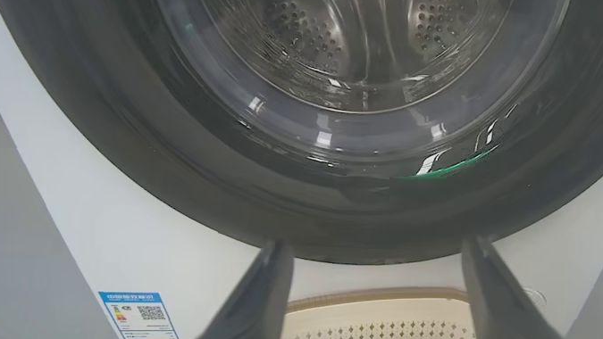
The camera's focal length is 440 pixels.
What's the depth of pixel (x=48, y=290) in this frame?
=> 66.7 centimetres
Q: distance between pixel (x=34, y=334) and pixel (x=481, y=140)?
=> 59.3 centimetres
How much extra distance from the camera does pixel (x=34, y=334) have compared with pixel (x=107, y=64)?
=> 28.0 centimetres
